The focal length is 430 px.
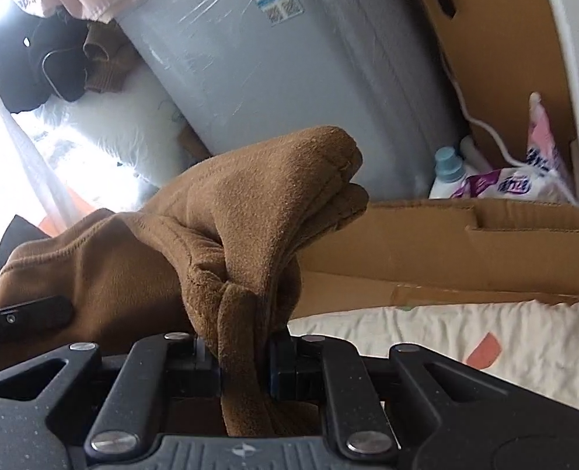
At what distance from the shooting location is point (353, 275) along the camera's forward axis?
1053mm

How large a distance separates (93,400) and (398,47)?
33.17 inches

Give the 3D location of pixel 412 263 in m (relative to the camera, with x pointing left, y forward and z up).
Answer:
(-0.260, 0.891, -0.061)

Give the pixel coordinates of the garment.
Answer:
(251, 192)

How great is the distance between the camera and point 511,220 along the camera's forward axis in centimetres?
66.2

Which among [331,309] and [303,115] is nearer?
[303,115]

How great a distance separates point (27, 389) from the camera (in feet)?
0.23

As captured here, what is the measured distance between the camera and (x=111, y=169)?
39.96 inches

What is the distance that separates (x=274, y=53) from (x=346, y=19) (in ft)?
0.47

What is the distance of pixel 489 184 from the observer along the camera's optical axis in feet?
2.34

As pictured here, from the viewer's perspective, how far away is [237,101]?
848 mm

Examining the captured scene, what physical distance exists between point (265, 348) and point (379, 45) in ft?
2.44

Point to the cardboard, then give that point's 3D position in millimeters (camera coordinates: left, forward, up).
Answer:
(455, 251), at (-316, 781, -33)

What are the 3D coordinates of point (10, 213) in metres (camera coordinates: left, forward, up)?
(0.719, 0.955, 0.048)

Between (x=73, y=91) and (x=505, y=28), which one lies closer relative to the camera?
(x=505, y=28)

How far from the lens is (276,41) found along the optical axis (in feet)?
2.27

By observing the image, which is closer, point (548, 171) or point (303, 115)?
point (548, 171)

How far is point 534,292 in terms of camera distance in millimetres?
744

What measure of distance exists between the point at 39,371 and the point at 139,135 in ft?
3.08
